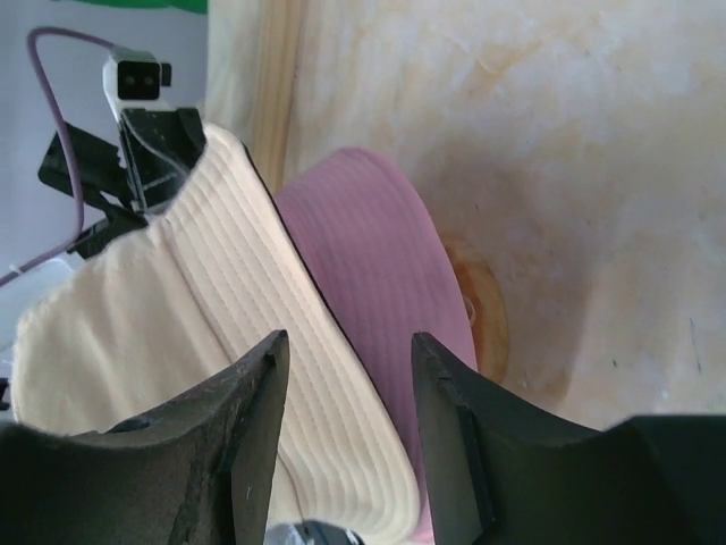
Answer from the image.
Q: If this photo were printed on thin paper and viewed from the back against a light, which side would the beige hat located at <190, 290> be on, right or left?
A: right
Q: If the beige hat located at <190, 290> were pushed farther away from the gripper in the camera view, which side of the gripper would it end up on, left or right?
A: left
